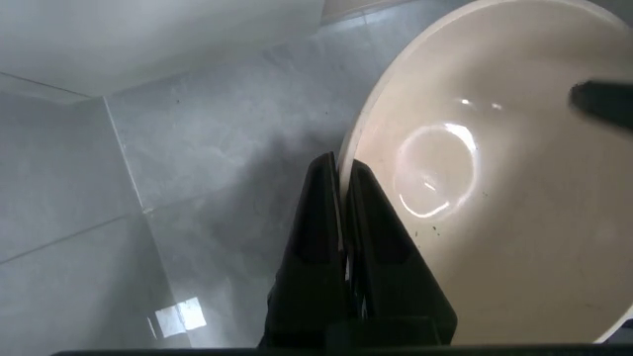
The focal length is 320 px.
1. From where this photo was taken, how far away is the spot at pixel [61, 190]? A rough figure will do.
Around 48 cm.
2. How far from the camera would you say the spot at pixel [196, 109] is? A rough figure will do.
Around 68 cm.
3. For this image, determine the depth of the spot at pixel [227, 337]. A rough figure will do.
Around 73 cm.
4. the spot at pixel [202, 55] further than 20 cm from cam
Yes.
